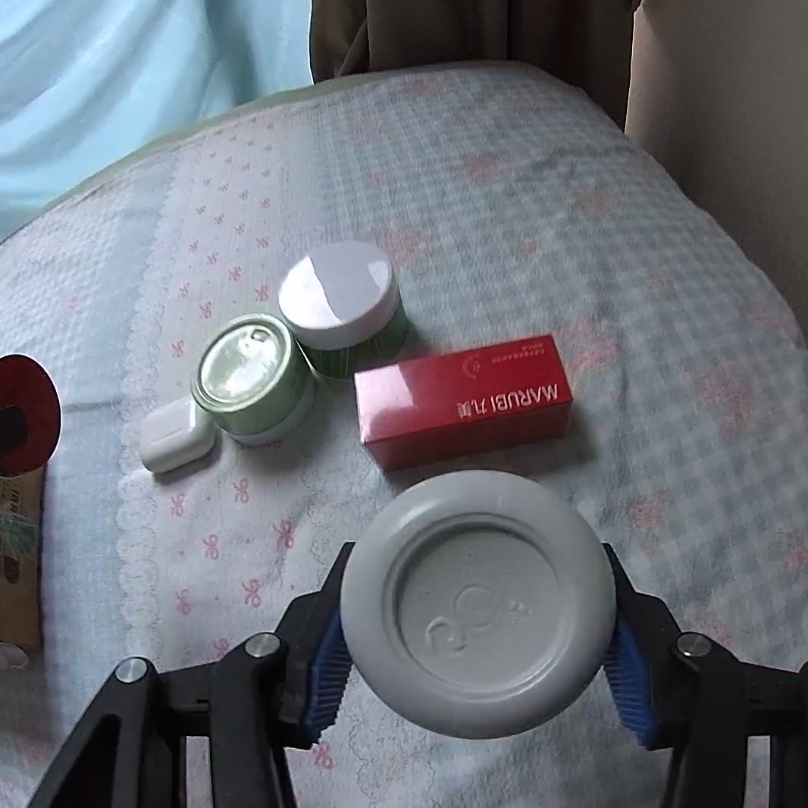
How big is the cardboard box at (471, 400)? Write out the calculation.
Physical span ≈ 9.7 cm
Endpoints: (359, 423), (567, 382)
Apparent span = sqrt((567 - 359)^2 + (423 - 382)^2) = 212 px
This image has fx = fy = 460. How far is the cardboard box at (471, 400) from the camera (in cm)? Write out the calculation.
Distance from the camera = focal length * physical span / apparent span = 460 * 9.7 / 212 = 21.0 cm
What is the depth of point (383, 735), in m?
0.177
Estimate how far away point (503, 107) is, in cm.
39.6
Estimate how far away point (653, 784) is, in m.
0.155
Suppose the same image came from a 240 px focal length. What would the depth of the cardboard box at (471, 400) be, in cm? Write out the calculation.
Distance from the camera = focal length * physical span / apparent span = 240 * 9.7 / 212 = 11.0 cm
